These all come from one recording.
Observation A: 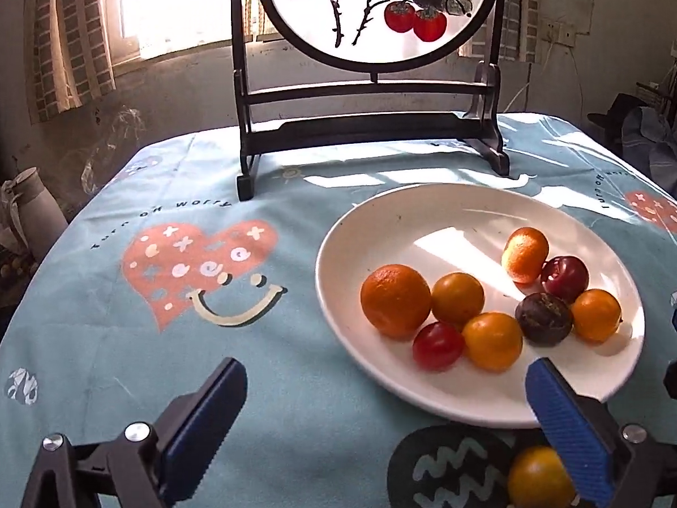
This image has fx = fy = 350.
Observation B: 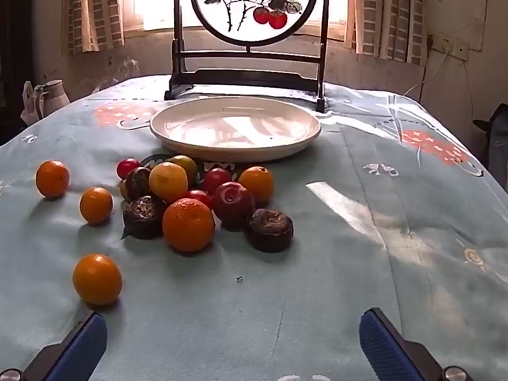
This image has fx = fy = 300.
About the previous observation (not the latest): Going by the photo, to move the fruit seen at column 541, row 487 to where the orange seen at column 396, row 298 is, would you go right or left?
left
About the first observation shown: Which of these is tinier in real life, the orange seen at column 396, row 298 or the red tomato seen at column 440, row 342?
red tomato
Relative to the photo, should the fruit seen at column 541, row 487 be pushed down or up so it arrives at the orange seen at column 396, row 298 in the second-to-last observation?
up
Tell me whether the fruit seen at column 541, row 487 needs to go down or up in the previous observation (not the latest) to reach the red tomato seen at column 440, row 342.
up
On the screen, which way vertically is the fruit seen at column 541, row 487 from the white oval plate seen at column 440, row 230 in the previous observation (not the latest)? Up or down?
down
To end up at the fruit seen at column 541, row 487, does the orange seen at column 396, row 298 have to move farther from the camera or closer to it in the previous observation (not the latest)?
closer
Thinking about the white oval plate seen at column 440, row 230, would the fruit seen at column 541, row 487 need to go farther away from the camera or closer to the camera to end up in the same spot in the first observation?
farther
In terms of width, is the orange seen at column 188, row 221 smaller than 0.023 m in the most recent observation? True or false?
False.
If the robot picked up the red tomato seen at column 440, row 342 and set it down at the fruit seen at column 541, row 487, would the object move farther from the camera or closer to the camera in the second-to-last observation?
closer
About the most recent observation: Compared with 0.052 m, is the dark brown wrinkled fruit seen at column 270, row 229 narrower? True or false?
True.
